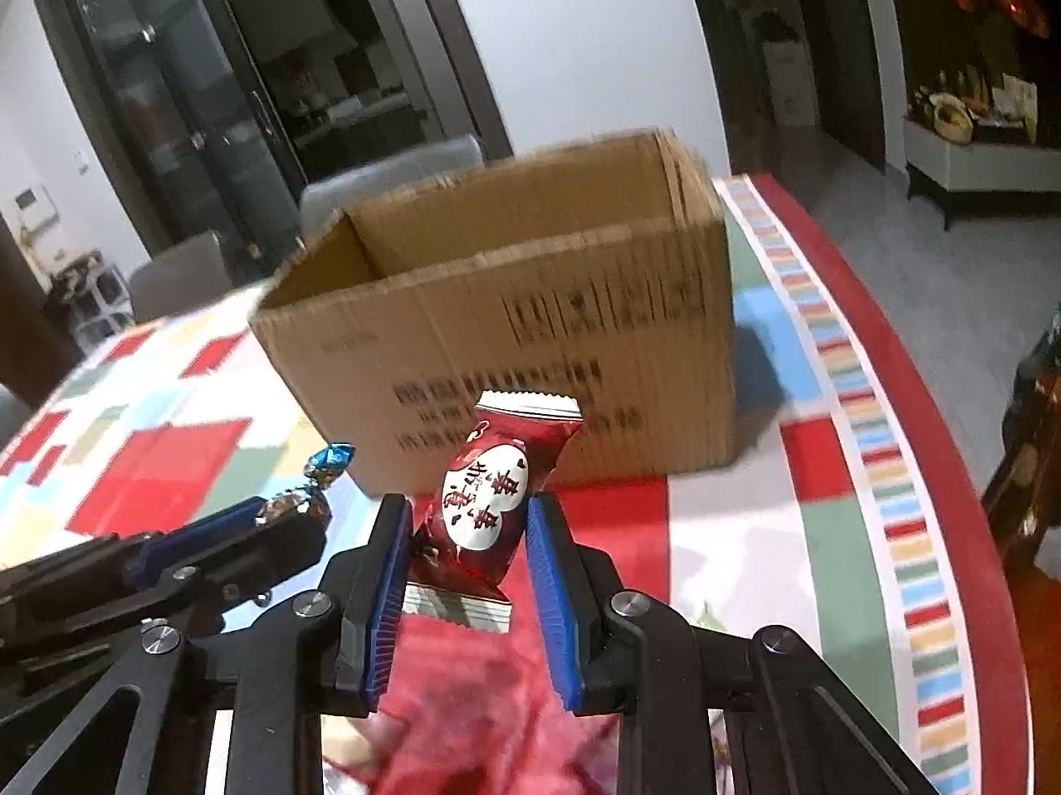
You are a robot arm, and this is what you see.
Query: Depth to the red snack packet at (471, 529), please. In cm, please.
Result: around 11.6 cm
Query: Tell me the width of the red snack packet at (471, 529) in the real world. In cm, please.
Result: around 2.2 cm
